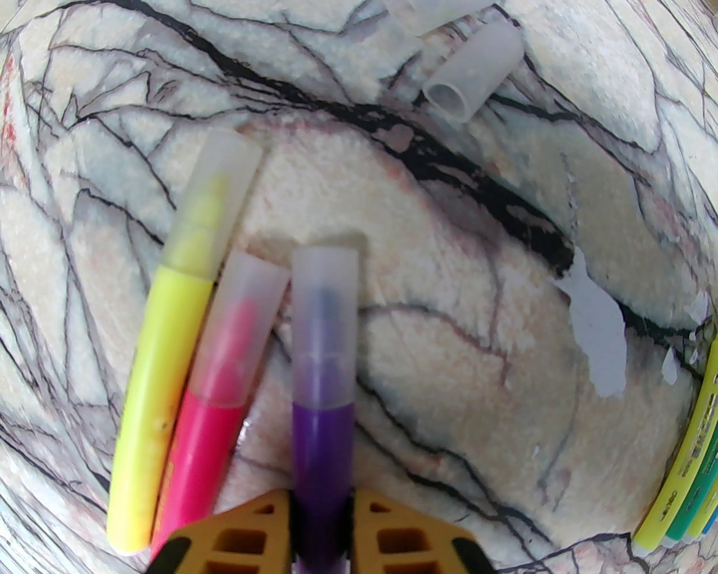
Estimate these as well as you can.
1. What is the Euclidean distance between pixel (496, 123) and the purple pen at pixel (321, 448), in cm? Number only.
9.7
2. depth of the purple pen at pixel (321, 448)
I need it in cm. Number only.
8.0
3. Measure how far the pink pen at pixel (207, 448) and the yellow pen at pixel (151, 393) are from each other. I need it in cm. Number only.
1.9
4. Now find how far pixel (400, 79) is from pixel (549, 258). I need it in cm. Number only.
6.5
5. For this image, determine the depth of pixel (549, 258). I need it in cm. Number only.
9.0
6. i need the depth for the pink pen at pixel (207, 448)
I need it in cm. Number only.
8.3
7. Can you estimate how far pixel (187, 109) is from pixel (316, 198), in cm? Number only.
4.8
